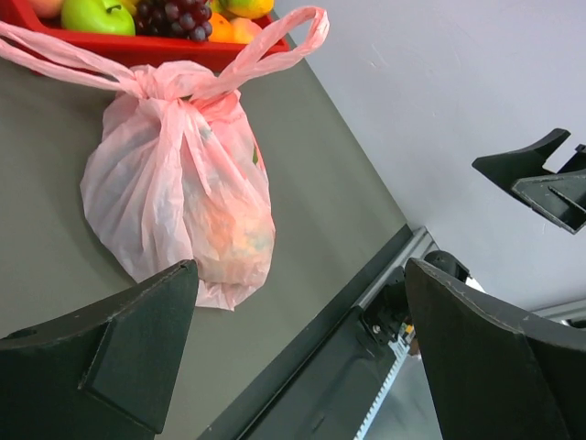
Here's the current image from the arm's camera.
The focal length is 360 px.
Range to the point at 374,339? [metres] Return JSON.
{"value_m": 0.588}
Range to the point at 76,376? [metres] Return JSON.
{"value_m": 0.071}
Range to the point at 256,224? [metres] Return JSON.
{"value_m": 0.384}
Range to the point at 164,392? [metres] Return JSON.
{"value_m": 0.114}
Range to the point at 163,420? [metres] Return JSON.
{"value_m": 0.115}
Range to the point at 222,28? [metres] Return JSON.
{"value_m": 0.561}
